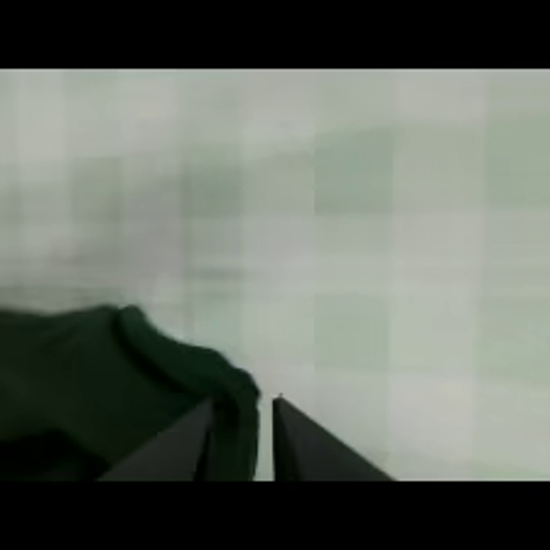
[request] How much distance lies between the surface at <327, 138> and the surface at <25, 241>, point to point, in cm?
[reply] 19.8 cm.
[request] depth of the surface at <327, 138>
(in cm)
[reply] 26.4 cm.
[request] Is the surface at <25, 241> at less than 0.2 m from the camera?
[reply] No.
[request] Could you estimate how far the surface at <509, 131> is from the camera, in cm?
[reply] 23.3 cm.
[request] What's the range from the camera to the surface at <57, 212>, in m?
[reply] 0.336 m.
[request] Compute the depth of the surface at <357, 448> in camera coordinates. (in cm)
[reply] 28.5 cm.
